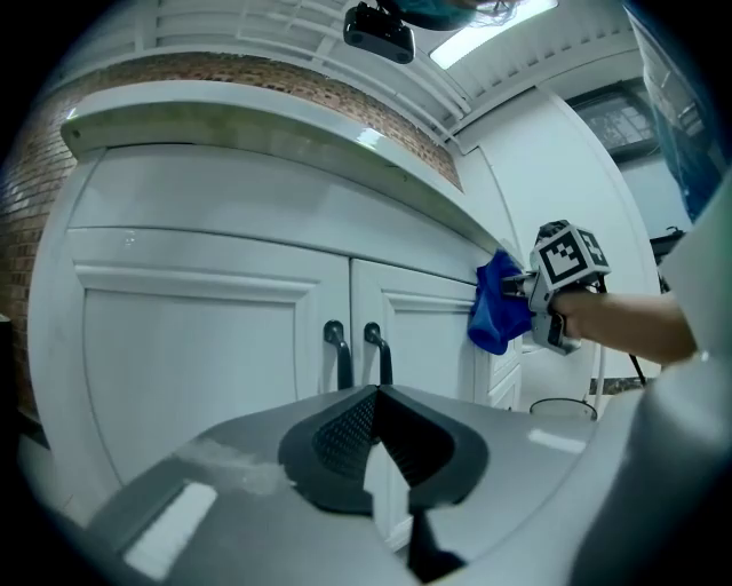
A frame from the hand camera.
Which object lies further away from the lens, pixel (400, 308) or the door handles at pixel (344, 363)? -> pixel (400, 308)
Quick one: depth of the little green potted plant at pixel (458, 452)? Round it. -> no little green potted plant visible
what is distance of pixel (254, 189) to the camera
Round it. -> around 12 cm
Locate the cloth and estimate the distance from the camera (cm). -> (496, 303), 27 cm
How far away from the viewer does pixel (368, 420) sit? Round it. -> around 9 cm
